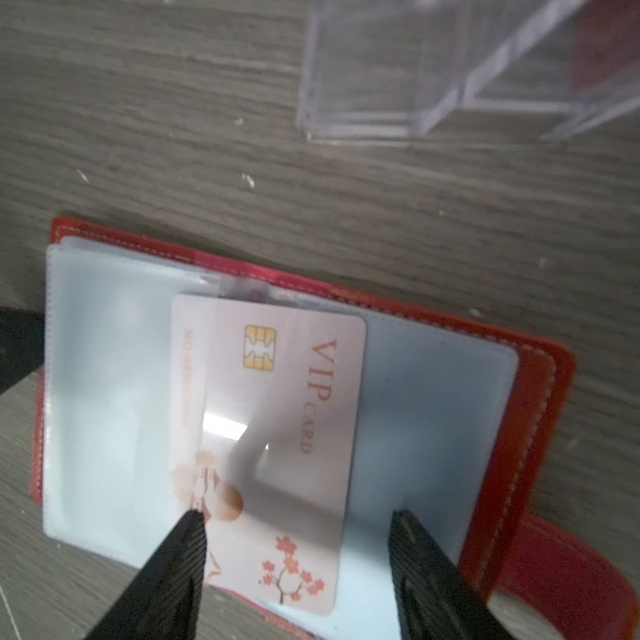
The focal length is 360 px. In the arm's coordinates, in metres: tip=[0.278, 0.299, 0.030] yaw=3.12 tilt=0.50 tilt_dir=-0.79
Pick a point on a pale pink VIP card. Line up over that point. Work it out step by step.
Pale pink VIP card: pixel (286, 409)
Spot straight below the gripper: (302, 516)
Error right in the image ≈ -0.005 m
Error up in the image ≈ 0.029 m
Image right, in the arm's axes = (cos(yaw), sin(yaw)) = (cos(3.12), sin(3.12)) = (-1.000, 0.022)
Image up, in the arm's axes = (-sin(yaw), cos(yaw)) = (-0.022, -1.000)
Move = error right × image right + error up × image up = -0.005 × (-1.000, 0.022) + 0.029 × (-0.022, -1.000) = (0.004, -0.029) m
Goal = tip + move = (0.278, 0.299) + (0.004, -0.029) = (0.282, 0.270) m
Distance to move = √(0.004² + (-0.029)²) = 0.029 m
Lined up to begin with (within 0.02 m)? 0.029 ≥ 0.02, so no
